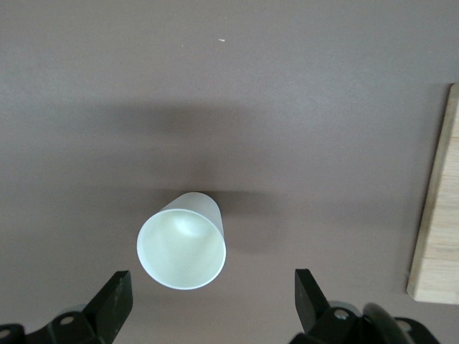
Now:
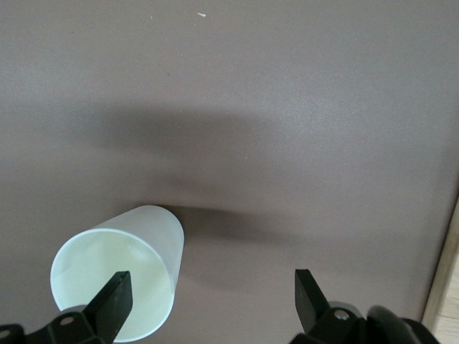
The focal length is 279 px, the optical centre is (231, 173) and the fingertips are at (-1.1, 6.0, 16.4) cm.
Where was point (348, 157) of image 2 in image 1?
[344, 141]
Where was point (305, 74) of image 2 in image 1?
[306, 79]
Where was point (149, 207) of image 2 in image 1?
[193, 193]
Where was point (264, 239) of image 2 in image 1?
[283, 211]
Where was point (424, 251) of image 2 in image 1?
[409, 209]
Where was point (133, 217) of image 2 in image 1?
[186, 201]
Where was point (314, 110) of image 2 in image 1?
[315, 107]
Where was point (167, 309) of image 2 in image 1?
[220, 264]
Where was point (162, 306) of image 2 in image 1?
[215, 263]
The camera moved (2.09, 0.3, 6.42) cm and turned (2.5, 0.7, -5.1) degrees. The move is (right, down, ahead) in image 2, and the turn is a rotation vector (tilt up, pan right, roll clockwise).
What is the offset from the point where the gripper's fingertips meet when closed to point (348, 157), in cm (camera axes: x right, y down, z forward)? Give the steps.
Match in image 1: (344, 141)
Lens distortion: small
Without the rotation = (344, 141) rotated by (-2.5, -0.7, 5.1) degrees = (342, 163)
Shift in x = 342 − 348 = -6 px, too small to triangulate
Depth ≈ 22.5 cm
Right of the camera = (x − centre x) × depth / focal length = (348 − 231) × 22.5 / 279 = 9.4 cm
Down from the camera = (y − centre y) × depth / focal length = (157 − 173) × 22.5 / 279 = -1.3 cm
From the fingertips = (right, down, depth) − fingertips = (9.4, -1.3, 22.5) − (-1.1, 6.0, 16.4) = (10.5, -7.3, 6.1) cm
Would the fingertips close on that exact spot? no
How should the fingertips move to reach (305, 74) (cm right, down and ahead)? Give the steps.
Match in image 1: (306, 79)
Lens distortion: small
Without the rotation = (306, 79) rotated by (-2.5, -0.7, 5.1) degrees = (309, 99)
Shift in y = 99 − 74 = 25 px
Pixels from centre = 99 − 173 = -74 px
Depth = (focal length × move down − pixels from centre × move ahead) / shift = (279 × 0.3 − (-74) × 6.42) / 25 = (83.7 − (-475.08)) / 25 = 558.78 / 25 = 22.4 cm
Right of the camera = (x − centre x) × depth / focal length = (305 − 231) × 22.4 / 279 = 5.9 cm
Down from the camera = (y − centre y) × depth / focal length = (74 − 173) × 22.4 / 279 = -7.9 cm
From the fingertips = (right, down, depth) − fingertips = (5.9, -7.9, 22.4) − (-1.1, 6.0, 16.4) = (7.0, -13.9, 6.0) cm
Would the fingertips close on that exact spot? no
